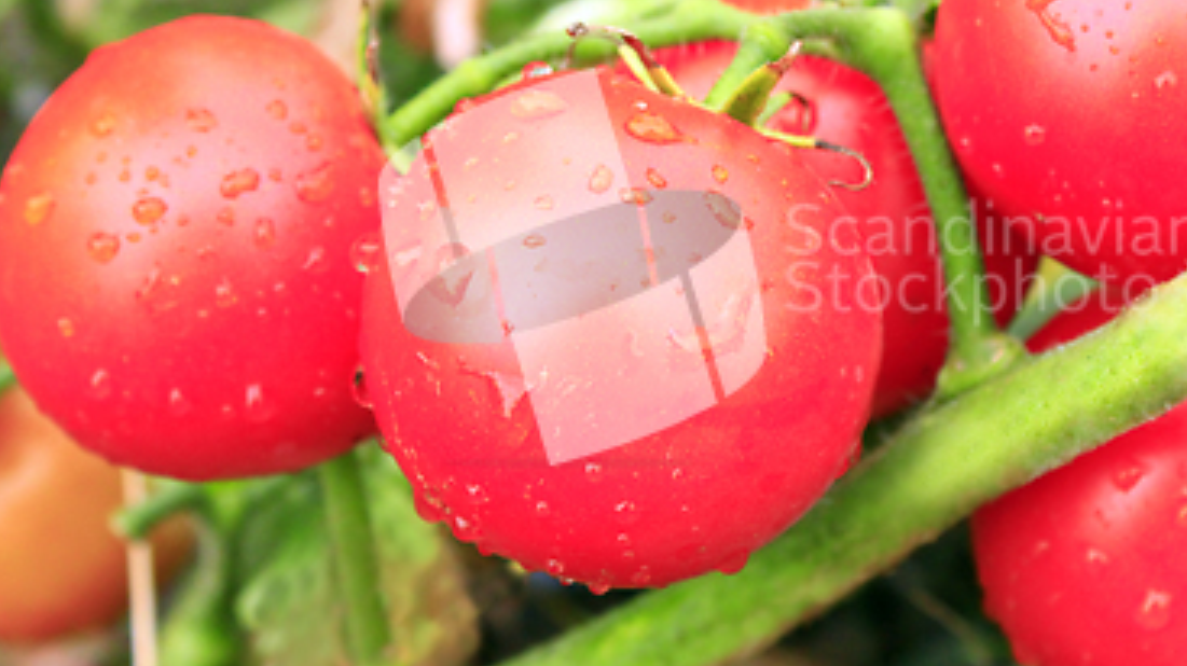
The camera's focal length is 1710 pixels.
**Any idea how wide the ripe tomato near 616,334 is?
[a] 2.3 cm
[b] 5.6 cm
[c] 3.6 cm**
b

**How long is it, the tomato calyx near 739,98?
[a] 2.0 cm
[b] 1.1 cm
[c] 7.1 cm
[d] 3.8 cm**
d

